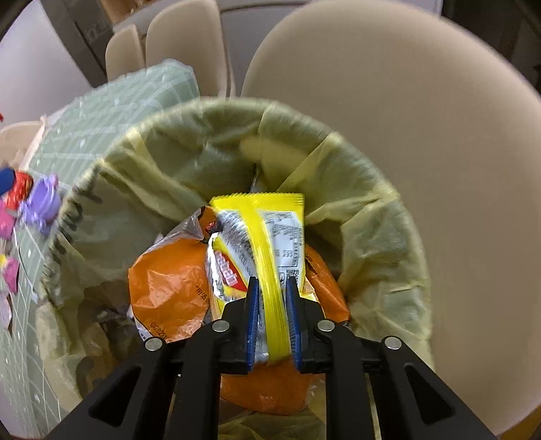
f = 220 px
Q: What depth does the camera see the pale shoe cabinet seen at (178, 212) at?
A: I don't see the pale shoe cabinet anywhere in the frame.
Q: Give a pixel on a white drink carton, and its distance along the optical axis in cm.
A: I don't see any white drink carton in this image.
Q: What distance is the spot at (95, 175) from the camera at?
A: ~11.5 cm.
Q: In this image, is the yellow wrapper seen at (270, 224) over 29 cm away from the camera? (Y/N)
A: N.
Q: Guess how far the yellow bag seen at (370, 218) is from the lens.
A: ~11.2 cm.
Q: Of the spot at (165, 214) and the spot at (196, 122), which has the smaller depth?
A: The spot at (196, 122).
